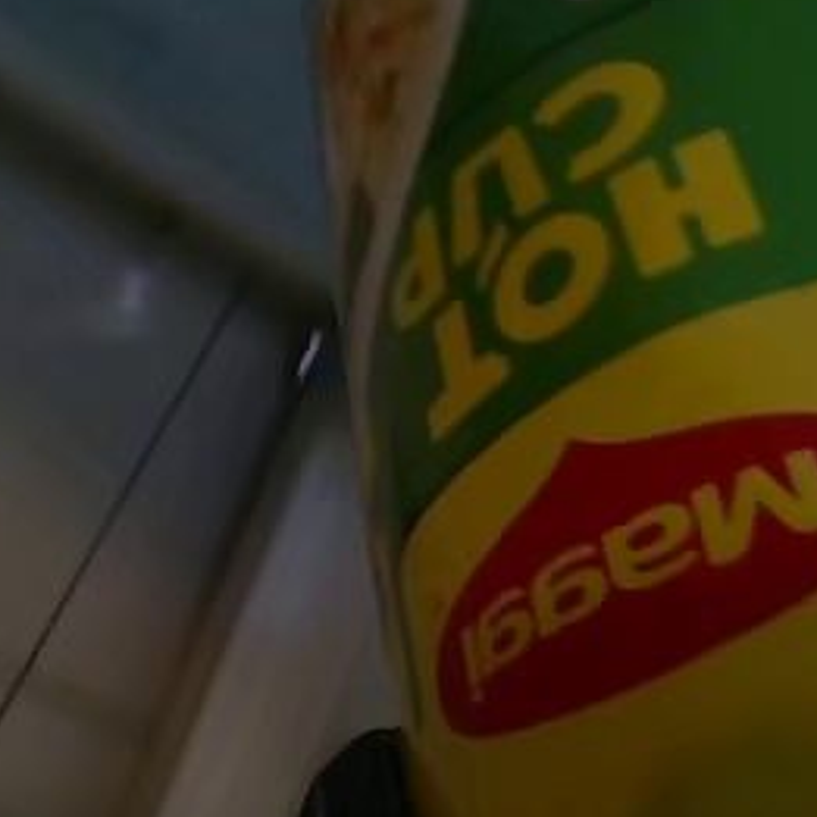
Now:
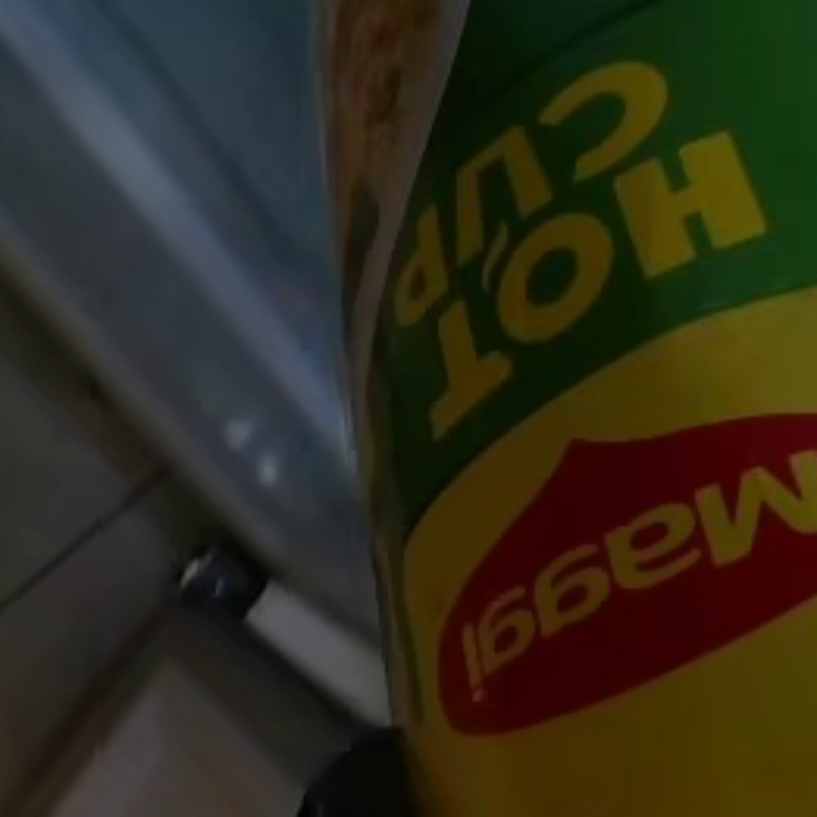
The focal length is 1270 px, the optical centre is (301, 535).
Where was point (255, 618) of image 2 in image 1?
hidden
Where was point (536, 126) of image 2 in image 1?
on the gripper
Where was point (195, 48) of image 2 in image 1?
out of view
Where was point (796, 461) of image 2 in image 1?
on the gripper
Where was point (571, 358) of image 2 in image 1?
on the gripper
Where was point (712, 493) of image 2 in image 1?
on the gripper
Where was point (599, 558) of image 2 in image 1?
on the gripper
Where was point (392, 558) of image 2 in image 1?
on the gripper
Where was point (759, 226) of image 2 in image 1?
on the gripper
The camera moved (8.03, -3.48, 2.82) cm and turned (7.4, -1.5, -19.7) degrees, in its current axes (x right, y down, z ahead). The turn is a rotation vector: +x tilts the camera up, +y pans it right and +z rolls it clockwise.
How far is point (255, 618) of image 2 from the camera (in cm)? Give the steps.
In image 1: hidden, so can't triangulate
Estimated depth ≈ 58.7 cm
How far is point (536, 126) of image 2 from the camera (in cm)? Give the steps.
In image 1: it moves with the camera, so can't triangulate
Estimated depth ≈ 8.6 cm
